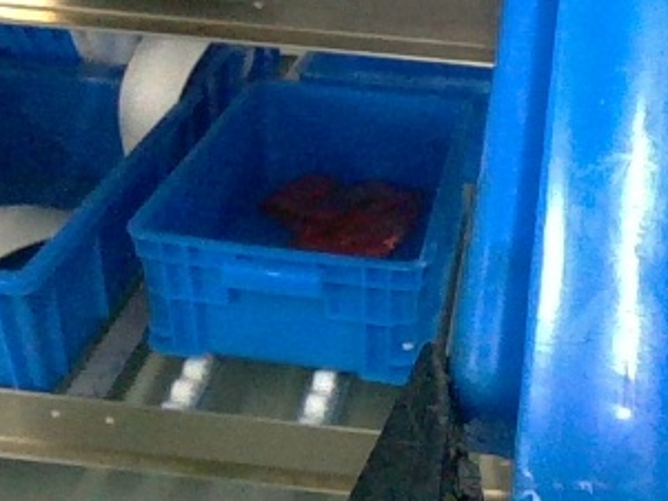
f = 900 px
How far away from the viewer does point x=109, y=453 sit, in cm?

95.8

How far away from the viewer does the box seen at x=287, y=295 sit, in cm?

90.5

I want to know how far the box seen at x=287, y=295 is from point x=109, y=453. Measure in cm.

23.9

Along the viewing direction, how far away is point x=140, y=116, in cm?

116.6

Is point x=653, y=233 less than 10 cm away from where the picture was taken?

yes

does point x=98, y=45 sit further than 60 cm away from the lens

yes

